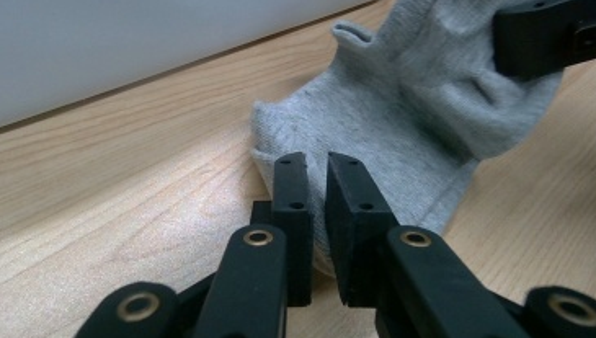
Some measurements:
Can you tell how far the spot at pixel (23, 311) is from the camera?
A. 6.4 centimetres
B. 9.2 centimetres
B. 9.2 centimetres

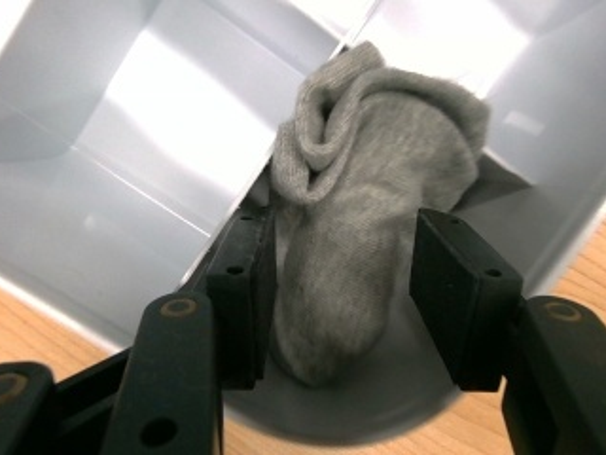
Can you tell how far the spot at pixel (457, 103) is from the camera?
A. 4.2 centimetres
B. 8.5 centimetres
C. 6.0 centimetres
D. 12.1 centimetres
B. 8.5 centimetres

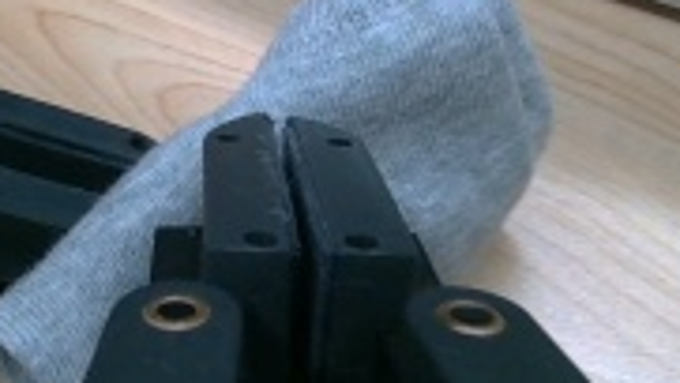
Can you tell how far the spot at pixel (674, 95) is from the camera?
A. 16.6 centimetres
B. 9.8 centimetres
A. 16.6 centimetres

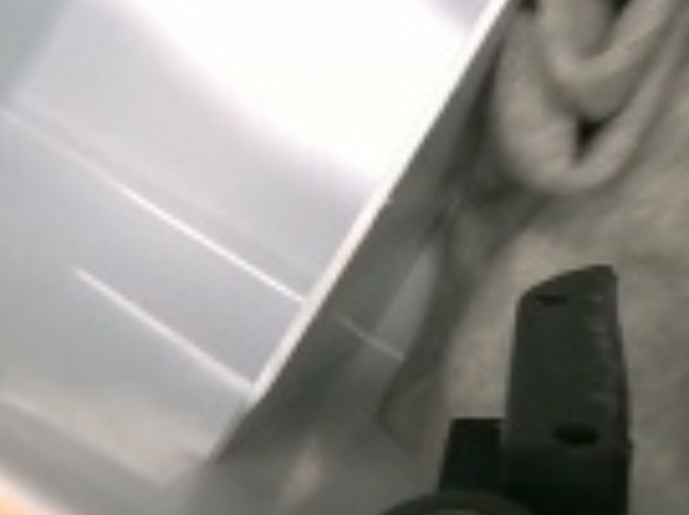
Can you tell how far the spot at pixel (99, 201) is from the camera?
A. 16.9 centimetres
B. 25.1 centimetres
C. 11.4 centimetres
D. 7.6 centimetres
A. 16.9 centimetres

